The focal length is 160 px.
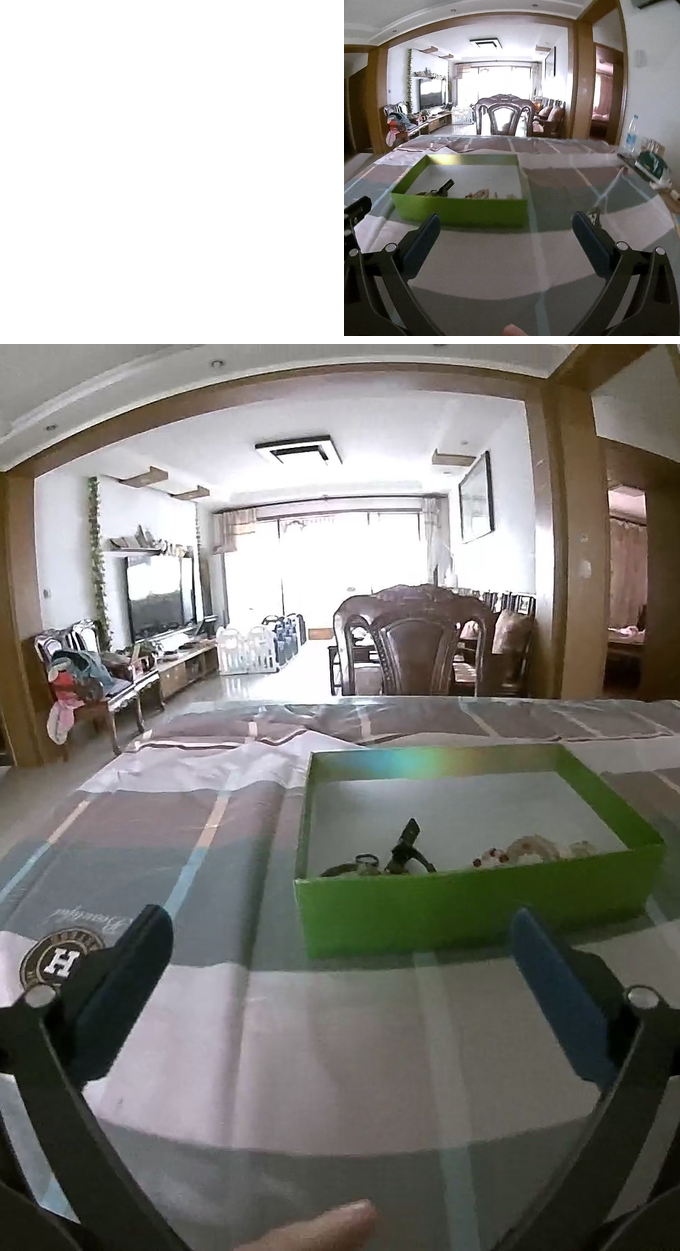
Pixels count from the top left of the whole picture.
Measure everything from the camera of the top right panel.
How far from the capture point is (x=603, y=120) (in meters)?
4.250

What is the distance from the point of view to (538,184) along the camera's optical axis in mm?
453

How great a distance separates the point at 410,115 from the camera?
3.013 meters

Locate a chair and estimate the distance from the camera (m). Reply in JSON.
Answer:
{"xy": [506, 117], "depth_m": 1.156}

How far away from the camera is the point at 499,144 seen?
0.755 m

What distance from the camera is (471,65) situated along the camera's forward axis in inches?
187.38

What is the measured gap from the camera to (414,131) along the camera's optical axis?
112.15 inches

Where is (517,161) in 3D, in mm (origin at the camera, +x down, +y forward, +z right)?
(-17, 449, 15)

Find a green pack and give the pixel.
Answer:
(652, 165)

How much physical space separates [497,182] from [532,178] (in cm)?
12.5

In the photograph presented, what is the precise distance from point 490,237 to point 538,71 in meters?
5.825

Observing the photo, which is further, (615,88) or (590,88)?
(615,88)

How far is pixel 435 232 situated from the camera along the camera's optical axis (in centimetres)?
9.7

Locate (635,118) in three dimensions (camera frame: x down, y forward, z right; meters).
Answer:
(-0.301, 0.726, 0.763)

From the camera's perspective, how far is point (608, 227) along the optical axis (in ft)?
0.970

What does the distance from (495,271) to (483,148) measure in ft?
1.810

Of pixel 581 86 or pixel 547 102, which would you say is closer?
pixel 581 86

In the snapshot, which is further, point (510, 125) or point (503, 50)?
point (503, 50)

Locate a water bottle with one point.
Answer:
(632, 135)

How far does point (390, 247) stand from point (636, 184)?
2.164 ft
